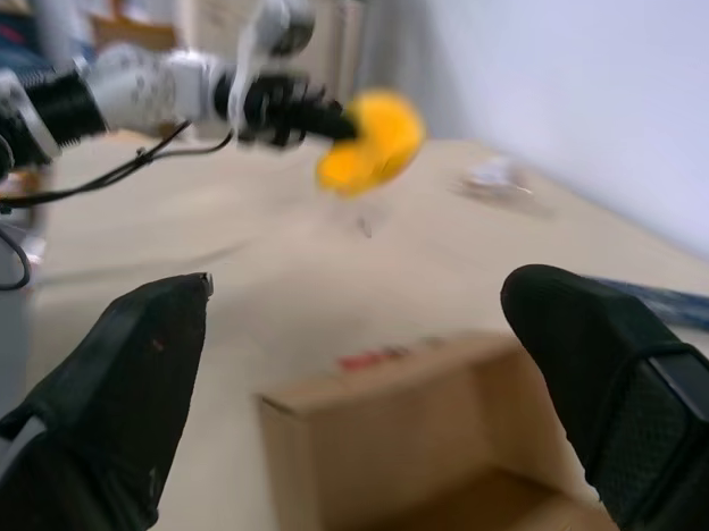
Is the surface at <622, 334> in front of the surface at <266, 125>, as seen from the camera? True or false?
true
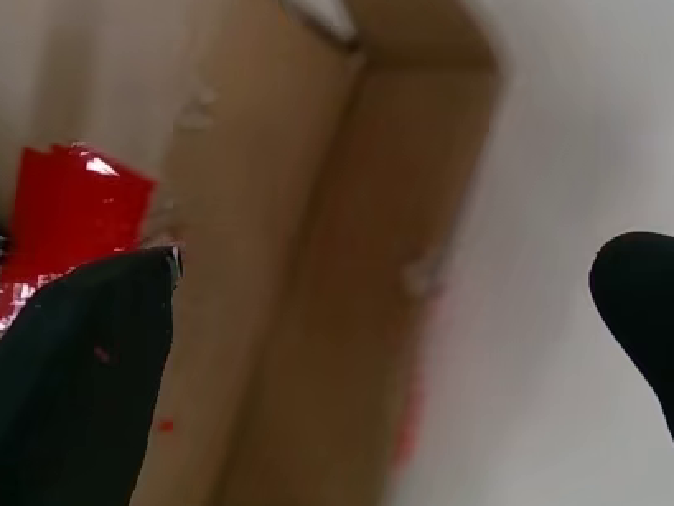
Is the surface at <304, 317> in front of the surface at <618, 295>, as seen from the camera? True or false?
false
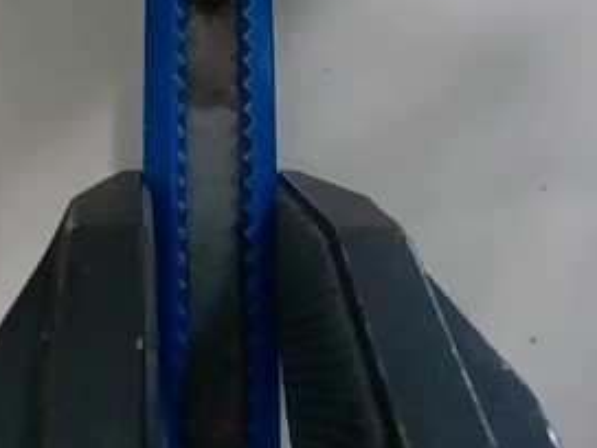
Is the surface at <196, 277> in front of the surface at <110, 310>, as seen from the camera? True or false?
false
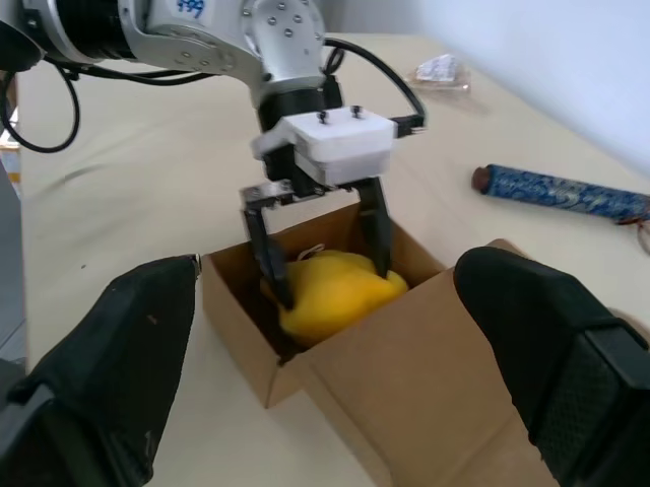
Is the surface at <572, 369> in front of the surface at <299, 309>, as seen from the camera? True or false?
true
